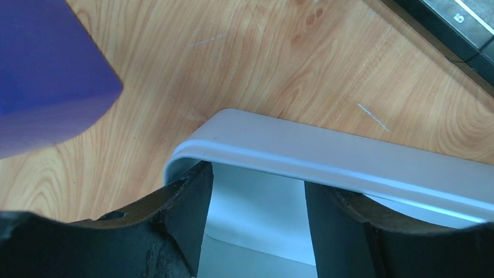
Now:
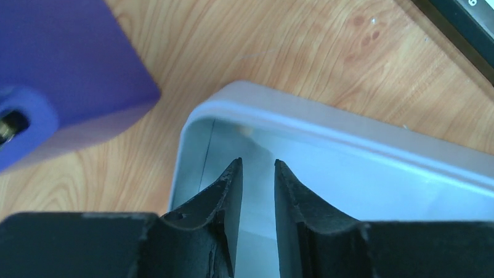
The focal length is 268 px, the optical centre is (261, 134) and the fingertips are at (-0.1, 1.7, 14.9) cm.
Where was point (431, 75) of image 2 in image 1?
[380, 50]
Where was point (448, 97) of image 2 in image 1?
[401, 71]
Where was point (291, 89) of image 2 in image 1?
[242, 74]
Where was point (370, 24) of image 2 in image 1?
[312, 2]
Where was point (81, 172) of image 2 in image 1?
[61, 166]
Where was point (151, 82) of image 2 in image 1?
[113, 75]
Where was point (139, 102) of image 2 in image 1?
[102, 95]
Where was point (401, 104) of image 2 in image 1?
[354, 82]
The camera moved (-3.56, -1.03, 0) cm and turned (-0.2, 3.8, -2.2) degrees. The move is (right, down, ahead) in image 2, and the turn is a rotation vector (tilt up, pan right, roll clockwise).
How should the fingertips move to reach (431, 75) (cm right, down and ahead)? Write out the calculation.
In image 1: (380, 50)
Lens distortion: small
With the camera's turn undone = (380, 50) rotated by (0.2, -3.8, 2.2) degrees = (362, 55)
Disparity in x = 362 - 431 = -69 px
Pixels from centre = 362 - 261 = 101 px
Depth = (focal length × move right - pixels from centre × move ahead) / disparity = (268 × (-3.56) - 101 × 0) / (-69) = (-954.08 - 0) / (-69) = -954.08 / (-69) = 13.8 cm
Right of the camera ≈ 8.9 cm
Down from the camera ≈ -3.1 cm
From the fingertips = (right, down, depth) - fingertips = (8.9, -3.1, 13.8) - (-0.1, 1.7, 14.9) = (9.0, -4.8, -1.1) cm
Would closing now pinch that exact spot? no
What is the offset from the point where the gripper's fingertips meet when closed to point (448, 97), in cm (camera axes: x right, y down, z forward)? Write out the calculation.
In image 1: (401, 71)
Lens distortion: small
With the camera's turn undone = (401, 71) rotated by (0.2, -3.8, 2.2) degrees = (381, 77)
Disparity in x = 381 - 448 = -67 px
Pixels from centre = 381 - 261 = 120 px
Depth = (focal length × move right - pixels from centre × move ahead) / disparity = (268 × (-3.56) - 120 × 0) / (-67) = (-954.08 - 0) / (-67) = -954.08 / (-67) = 14.2 cm
Right of the camera ≈ 10.1 cm
Down from the camera ≈ -2.0 cm
From the fingertips = (right, down, depth) - fingertips = (10.1, -2.0, 14.2) - (-0.1, 1.7, 14.9) = (10.2, -3.7, -0.7) cm
Would closing now pinch that exact spot? no
